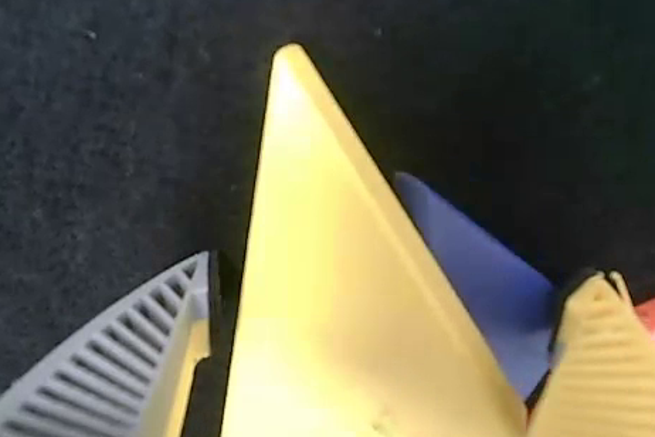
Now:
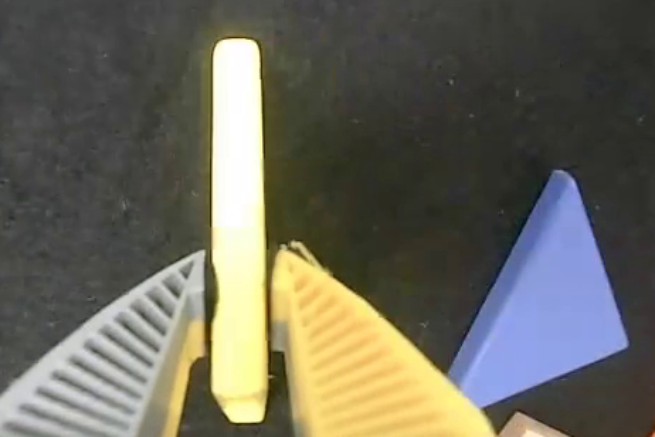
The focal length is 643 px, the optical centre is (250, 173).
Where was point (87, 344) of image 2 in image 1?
on the gripper
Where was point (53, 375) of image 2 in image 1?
on the gripper
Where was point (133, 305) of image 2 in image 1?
on the gripper
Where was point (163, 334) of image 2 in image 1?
on the gripper
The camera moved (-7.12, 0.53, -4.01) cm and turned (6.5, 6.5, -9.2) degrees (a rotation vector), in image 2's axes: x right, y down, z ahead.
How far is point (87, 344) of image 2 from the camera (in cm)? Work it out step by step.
In image 1: it moves with the camera, so can't triangulate
Depth by eye ≈ 9.9 cm
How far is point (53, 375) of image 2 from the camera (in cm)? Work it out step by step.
In image 1: it moves with the camera, so can't triangulate
Depth by eye ≈ 9.2 cm
